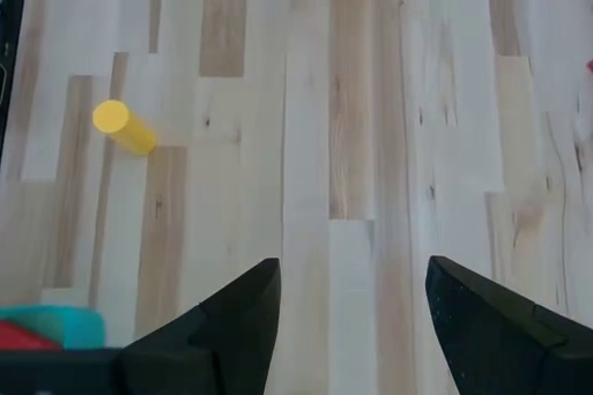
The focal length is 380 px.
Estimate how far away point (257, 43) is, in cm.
39.1
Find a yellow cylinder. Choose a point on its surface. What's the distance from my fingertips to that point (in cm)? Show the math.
Where the fingertips would meet: at (353, 276), depth ≈ 10.9 cm
Yellow cylinder: at (118, 121), depth ≈ 30.8 cm
Ahead = object depth − fingertip depth = 30.8 − 10.9 = 19.9 cm
Right of the fingertips ≈ -17.5 cm
Down from the fingertips ≈ -9.4 cm
Total distance = √(ahead² + right² + down²) = √(19.9² + (-17.5)² + (-9.4)²) = 28.1 cm
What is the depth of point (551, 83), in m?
0.393
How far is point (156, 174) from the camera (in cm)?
36.3
